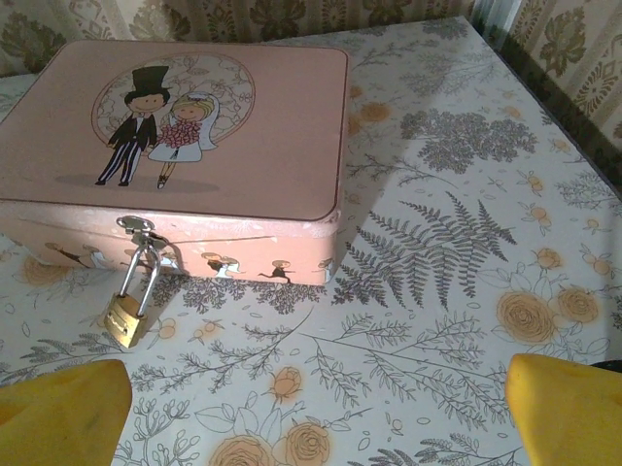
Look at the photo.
Suppose the picture is shown in a mirror. Does the padlock near (130, 316) then appear on the left?
no

Someone directly in front of the camera, looking back at it, wants to face the pink tin near (176, 147). Should they turn right or left?
right

I want a half-size crop that excludes the part of the pink tin near (176, 147). Which half do I discard, left or right?
left

